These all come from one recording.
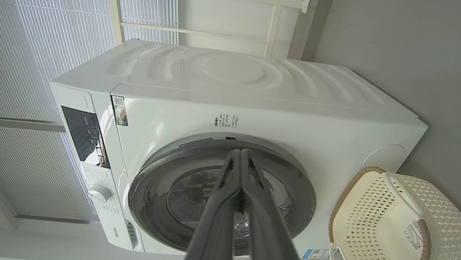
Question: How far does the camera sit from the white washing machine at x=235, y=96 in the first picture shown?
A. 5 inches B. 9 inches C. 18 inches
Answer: C

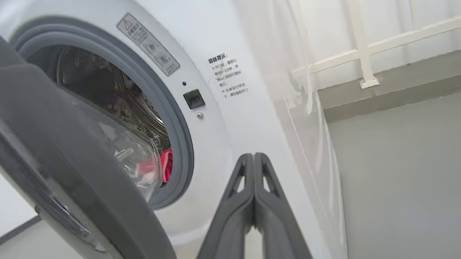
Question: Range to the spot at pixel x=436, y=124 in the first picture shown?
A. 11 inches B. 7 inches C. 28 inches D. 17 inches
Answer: D

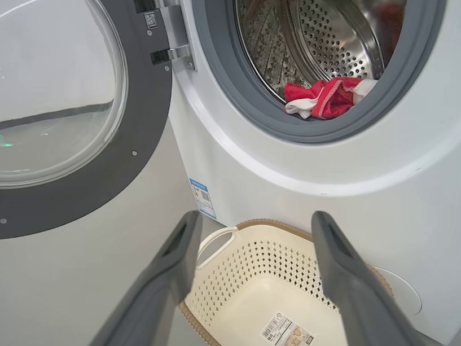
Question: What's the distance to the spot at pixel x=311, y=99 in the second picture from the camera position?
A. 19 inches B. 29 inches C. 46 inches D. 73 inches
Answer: A

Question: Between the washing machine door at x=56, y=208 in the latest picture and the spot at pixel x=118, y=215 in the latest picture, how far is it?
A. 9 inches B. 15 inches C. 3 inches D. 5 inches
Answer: B

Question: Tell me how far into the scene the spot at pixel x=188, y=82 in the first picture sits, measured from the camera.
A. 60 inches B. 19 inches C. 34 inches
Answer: B

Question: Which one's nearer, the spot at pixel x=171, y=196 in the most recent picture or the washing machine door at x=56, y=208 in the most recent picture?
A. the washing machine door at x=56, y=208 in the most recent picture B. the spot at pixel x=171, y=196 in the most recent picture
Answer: A

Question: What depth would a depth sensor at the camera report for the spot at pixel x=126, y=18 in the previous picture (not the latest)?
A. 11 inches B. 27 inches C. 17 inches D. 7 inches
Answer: A

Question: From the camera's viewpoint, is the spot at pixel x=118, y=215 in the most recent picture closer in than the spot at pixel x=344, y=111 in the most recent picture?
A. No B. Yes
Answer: A

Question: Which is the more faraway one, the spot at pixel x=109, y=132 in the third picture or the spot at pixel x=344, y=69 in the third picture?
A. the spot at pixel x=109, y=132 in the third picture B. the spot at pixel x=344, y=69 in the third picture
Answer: B

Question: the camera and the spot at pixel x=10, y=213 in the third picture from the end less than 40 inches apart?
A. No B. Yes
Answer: A

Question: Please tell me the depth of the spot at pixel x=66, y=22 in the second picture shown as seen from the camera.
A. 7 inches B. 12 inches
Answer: B

